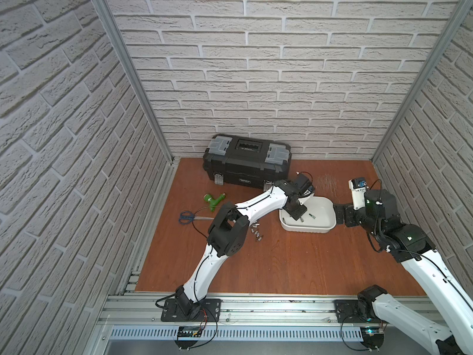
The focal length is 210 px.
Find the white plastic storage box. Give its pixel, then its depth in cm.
(320, 216), 98.4 cm
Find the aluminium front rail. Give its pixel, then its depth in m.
(254, 318), 0.741 m
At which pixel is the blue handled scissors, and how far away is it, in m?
(186, 217), 0.987 m
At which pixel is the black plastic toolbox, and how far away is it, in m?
(230, 160), 0.982 m
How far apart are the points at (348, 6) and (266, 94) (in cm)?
41.5
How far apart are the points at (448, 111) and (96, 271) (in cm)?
134.6
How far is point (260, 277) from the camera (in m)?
0.831
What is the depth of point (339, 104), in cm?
100.6
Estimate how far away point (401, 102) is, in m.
0.987
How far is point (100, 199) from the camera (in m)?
0.726
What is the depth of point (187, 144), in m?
1.187
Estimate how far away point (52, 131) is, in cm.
54.9
